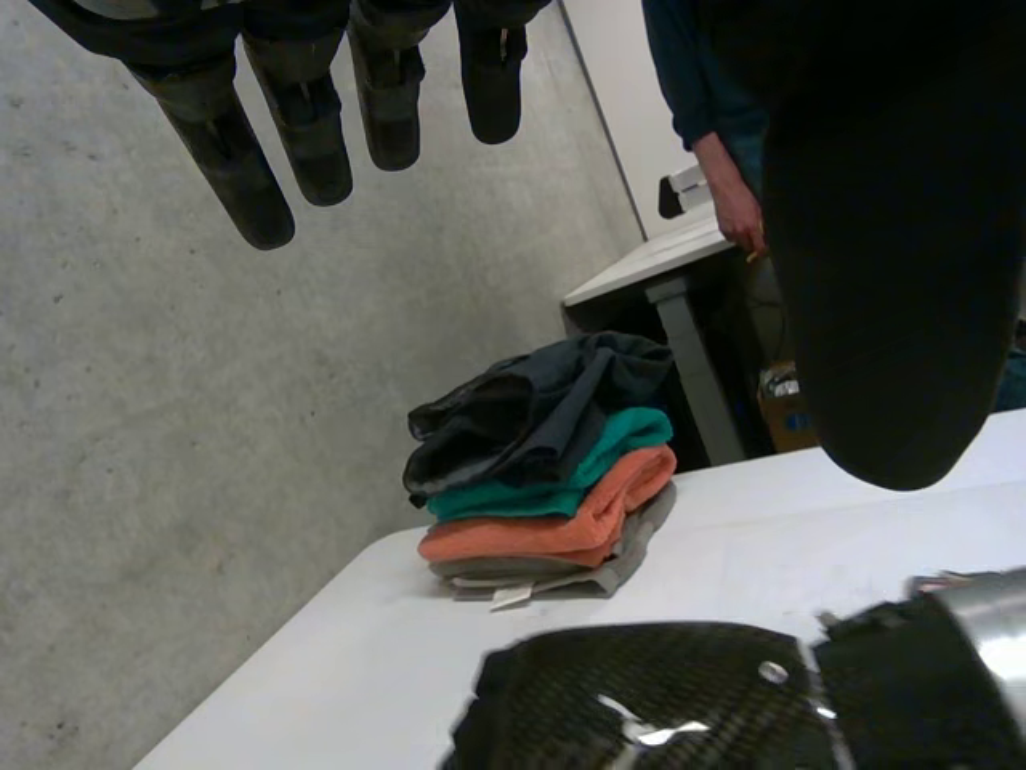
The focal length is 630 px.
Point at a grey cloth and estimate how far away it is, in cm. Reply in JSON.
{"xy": [621, 565], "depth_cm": 55.1}
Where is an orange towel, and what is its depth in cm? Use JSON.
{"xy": [582, 538], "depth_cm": 51.7}
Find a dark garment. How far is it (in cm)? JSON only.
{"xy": [525, 421], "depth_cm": 55.4}
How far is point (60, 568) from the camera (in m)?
0.588
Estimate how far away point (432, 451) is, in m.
0.584
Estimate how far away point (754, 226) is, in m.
1.338
